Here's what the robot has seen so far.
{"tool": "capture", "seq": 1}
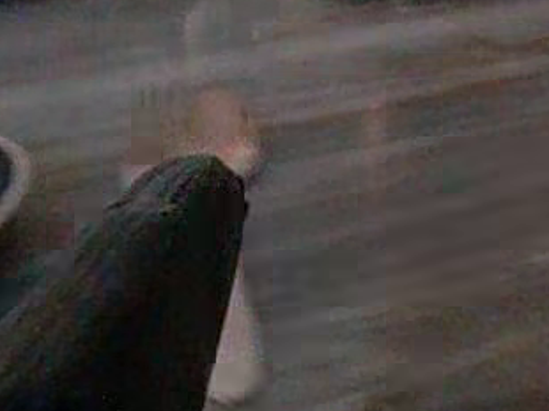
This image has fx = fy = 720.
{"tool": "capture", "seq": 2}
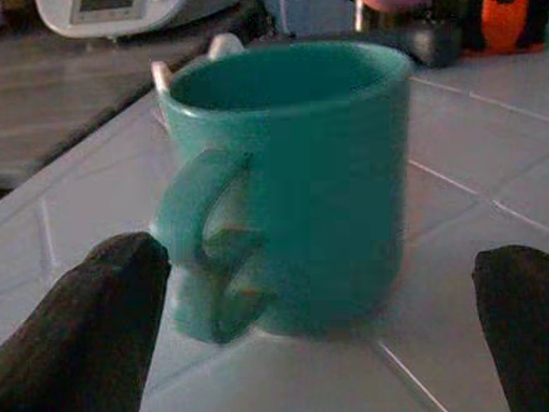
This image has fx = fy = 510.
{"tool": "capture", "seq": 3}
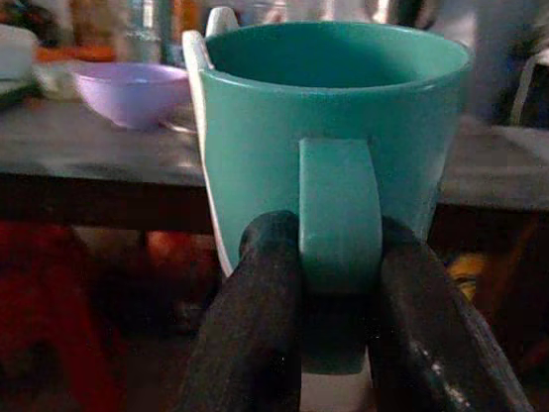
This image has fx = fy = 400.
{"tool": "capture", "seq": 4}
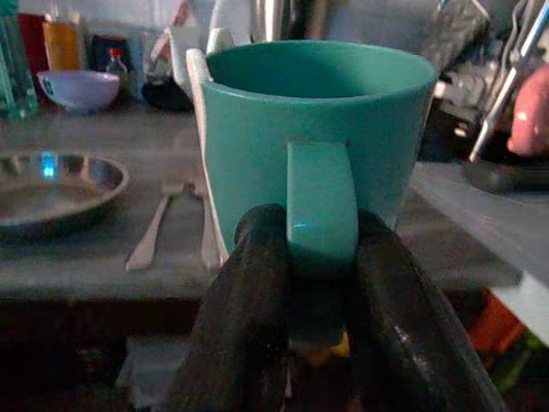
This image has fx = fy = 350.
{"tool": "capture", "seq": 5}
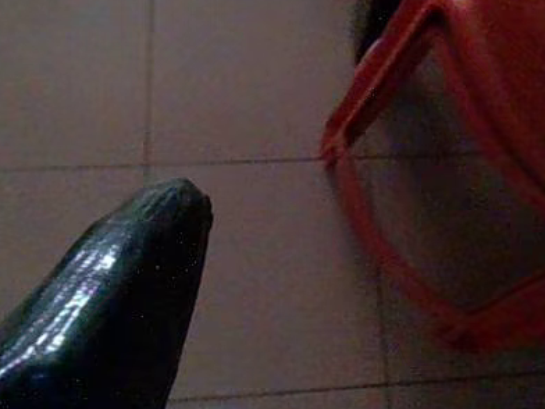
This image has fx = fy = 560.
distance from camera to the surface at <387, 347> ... 0.717 m.
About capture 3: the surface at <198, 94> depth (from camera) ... 0.106 m.
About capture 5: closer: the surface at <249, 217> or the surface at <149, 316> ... The surface at <149, 316>.
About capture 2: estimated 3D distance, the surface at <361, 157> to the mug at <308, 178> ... 0.016 m.
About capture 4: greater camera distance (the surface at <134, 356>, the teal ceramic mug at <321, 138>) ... The surface at <134, 356>.
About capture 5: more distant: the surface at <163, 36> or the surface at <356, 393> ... The surface at <163, 36>.
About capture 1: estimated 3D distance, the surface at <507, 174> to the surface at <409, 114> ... 0.078 m.
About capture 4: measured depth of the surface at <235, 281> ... 0.063 m.
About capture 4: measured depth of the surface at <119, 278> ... 0.247 m.
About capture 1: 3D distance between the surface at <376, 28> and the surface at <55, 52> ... 0.224 m.
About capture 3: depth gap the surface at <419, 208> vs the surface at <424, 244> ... 0.033 m.
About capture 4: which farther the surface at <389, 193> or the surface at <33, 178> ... The surface at <33, 178>.
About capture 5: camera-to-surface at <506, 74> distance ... 0.347 m.
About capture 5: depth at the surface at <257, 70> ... 0.831 m.
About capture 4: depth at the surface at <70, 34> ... 0.711 m.
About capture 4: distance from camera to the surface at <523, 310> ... 0.296 m.
